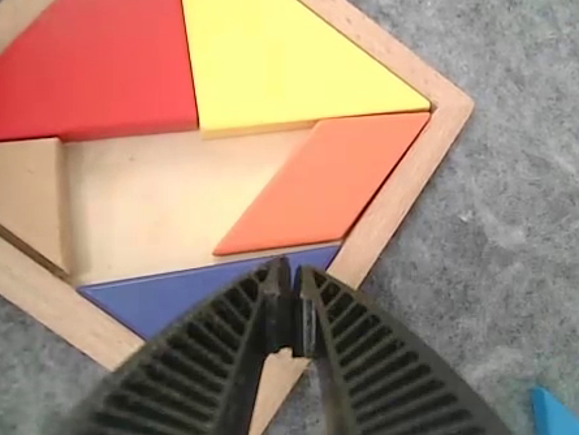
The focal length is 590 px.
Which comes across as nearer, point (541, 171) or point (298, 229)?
point (298, 229)

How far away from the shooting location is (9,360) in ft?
0.507

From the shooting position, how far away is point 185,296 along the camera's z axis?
0.156 meters

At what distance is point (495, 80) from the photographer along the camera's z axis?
0.191 metres

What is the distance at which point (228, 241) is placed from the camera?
15.9 centimetres

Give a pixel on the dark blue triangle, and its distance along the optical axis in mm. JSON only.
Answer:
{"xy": [158, 300], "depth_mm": 155}

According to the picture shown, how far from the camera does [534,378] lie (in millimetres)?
176

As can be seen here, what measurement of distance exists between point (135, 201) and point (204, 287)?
30mm

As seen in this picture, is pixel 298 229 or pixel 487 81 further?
pixel 487 81

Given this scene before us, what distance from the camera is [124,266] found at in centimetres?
15.9

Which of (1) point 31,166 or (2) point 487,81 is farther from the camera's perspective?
(2) point 487,81

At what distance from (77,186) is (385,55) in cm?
9.5

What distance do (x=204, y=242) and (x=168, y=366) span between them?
0.066m

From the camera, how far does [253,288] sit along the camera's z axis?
0.123 meters

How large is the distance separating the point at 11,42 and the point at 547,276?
16.8 cm

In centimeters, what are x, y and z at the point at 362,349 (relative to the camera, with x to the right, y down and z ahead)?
(1.3, 2.3, 10.5)

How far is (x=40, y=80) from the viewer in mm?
156

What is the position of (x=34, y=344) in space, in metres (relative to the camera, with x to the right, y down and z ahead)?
(-0.064, 0.032, 0.156)
